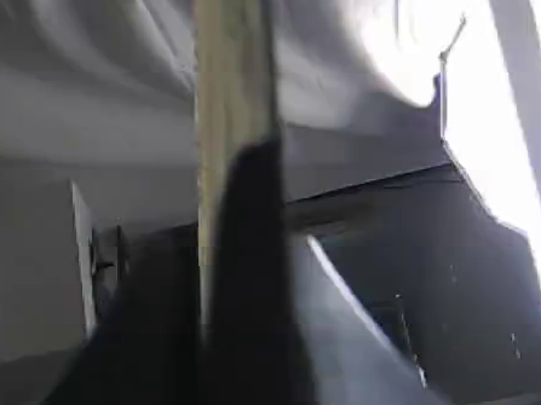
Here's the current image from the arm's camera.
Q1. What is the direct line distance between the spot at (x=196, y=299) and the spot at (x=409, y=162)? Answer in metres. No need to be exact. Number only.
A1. 3.5

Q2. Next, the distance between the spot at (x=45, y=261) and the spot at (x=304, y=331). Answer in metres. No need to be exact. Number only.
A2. 2.6

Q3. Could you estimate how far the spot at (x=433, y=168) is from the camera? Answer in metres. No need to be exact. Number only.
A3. 3.7

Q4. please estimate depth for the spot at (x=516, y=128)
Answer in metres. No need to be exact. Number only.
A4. 0.3

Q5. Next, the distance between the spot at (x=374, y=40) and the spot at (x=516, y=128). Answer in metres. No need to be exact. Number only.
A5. 2.5

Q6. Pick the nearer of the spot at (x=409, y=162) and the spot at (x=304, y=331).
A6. spot at (x=304, y=331)

